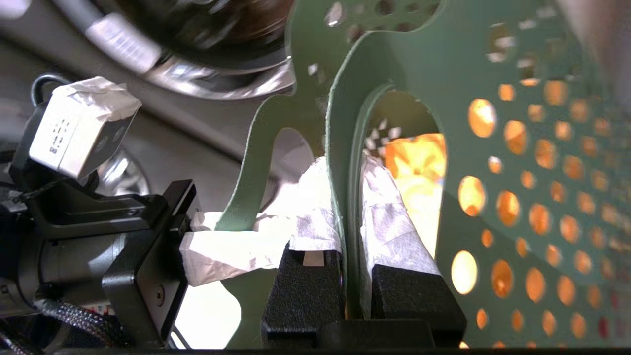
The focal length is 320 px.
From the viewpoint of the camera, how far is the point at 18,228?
0.549 feet

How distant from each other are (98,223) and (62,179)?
30mm

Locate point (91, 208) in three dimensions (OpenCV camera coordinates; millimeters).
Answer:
(-123, 16, 172)

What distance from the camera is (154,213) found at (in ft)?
0.579

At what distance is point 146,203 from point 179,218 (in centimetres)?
2.0

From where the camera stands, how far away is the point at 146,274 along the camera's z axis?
15.3 cm

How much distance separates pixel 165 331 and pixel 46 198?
93 mm

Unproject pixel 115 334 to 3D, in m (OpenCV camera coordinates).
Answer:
(-0.100, 0.077, 0.157)

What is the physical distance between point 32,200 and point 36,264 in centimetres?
3.3

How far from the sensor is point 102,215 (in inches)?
6.66

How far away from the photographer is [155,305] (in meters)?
0.159

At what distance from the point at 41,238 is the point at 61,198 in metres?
0.023

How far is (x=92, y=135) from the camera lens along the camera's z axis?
15.8 cm

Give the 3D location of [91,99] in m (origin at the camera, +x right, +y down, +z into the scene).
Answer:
(-0.113, -0.040, 0.159)

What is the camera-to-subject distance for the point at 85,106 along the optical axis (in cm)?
15.5

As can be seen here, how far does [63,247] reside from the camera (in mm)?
167

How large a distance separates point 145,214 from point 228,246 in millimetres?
48

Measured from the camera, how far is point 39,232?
166mm
